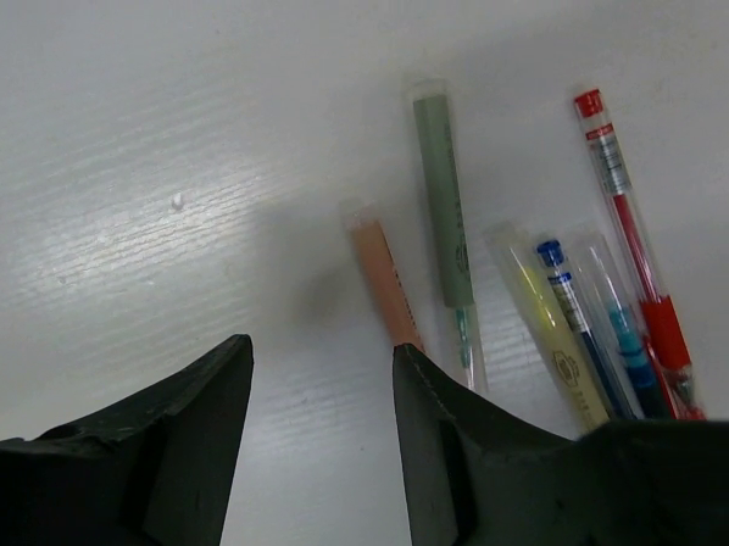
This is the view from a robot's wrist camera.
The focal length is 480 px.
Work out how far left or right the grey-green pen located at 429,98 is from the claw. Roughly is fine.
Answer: I'd say 4 centimetres to the right.
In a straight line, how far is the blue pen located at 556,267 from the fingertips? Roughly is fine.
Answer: I estimate 10 centimetres.
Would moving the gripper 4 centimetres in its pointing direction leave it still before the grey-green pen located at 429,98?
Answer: Yep.
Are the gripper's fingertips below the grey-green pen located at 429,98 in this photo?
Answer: Yep.
